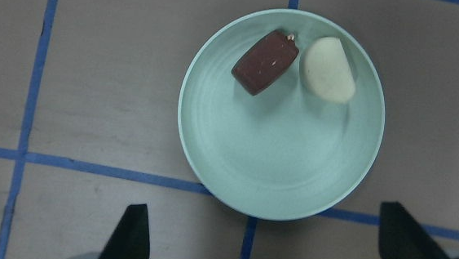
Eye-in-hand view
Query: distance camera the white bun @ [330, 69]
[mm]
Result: ~350 millimeters
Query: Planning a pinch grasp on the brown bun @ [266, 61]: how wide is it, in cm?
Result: ~3.7 centimeters
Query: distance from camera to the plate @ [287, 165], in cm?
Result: ~38.5 centimeters
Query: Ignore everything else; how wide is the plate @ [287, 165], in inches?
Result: ~7.9 inches
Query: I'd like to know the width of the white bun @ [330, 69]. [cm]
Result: ~4.3 centimeters
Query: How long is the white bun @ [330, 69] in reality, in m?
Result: ~0.062 meters
